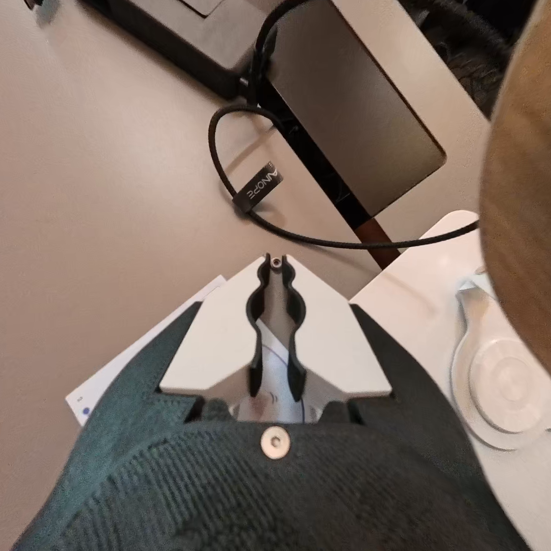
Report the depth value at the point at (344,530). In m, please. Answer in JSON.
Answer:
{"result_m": 0.039}
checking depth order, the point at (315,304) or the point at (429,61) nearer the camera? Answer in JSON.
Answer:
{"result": "point at (315,304)"}
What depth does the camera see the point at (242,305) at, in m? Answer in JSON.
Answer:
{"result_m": 0.093}
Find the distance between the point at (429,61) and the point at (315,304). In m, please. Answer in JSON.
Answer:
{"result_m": 0.266}
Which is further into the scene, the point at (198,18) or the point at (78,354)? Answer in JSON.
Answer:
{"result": "point at (198,18)"}
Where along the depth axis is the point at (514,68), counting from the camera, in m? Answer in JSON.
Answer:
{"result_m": 0.027}
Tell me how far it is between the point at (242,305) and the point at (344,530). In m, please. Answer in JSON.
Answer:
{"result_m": 0.067}
